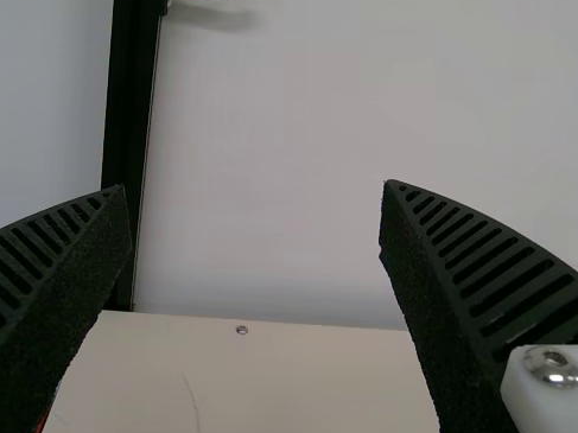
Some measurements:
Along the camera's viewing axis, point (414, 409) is 48.7 centimeters out.
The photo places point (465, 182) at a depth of 61.0 centimeters.
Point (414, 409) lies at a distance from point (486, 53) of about 42.3 centimeters.
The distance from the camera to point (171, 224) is 57.1 centimeters.
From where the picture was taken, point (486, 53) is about 56.3 centimeters away.
